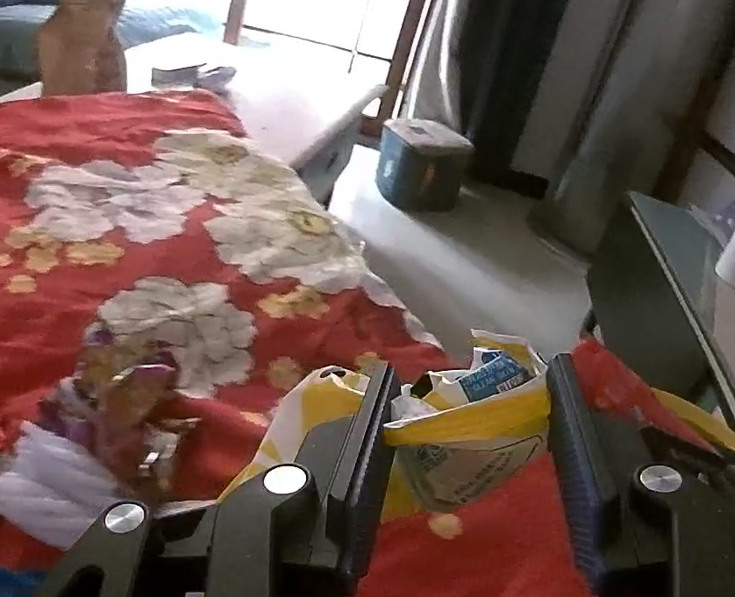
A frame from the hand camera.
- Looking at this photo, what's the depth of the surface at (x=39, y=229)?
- 36cm
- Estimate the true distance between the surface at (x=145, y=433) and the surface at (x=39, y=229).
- 23cm
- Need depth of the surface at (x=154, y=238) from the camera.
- 39cm
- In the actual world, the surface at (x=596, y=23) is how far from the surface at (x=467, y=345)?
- 132cm
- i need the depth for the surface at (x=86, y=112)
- 55cm
